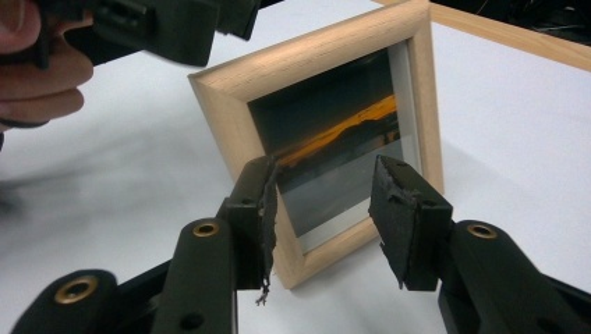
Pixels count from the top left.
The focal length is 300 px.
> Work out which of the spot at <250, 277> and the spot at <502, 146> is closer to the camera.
The spot at <250, 277>
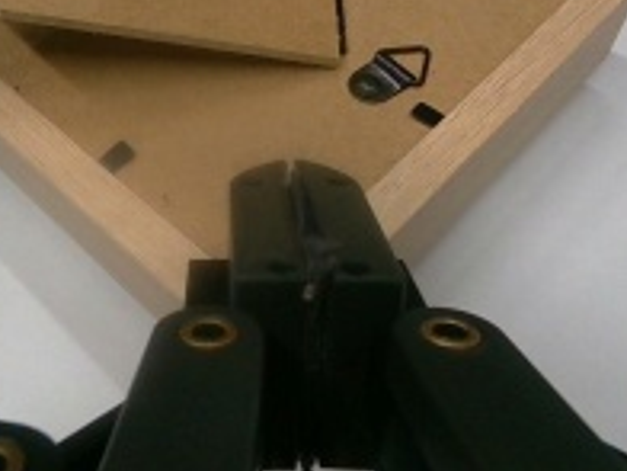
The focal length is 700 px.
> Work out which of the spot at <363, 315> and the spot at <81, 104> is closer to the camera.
The spot at <363, 315>
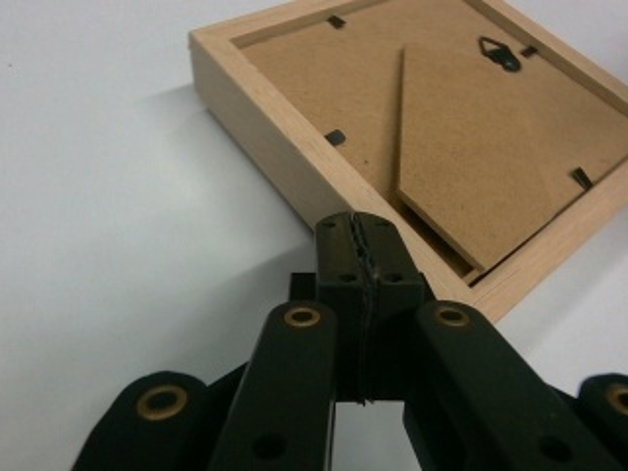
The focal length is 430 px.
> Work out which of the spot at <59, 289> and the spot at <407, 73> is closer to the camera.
The spot at <59, 289>
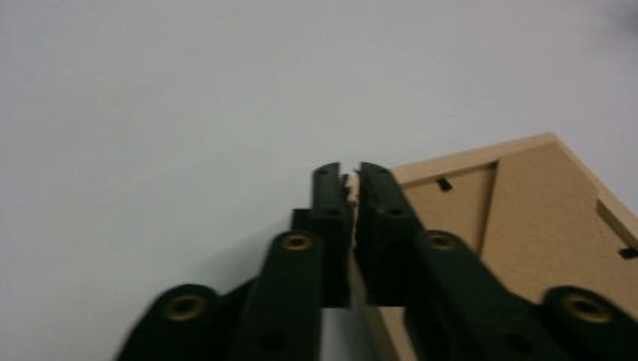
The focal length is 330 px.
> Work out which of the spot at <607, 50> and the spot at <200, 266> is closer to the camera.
The spot at <200, 266>
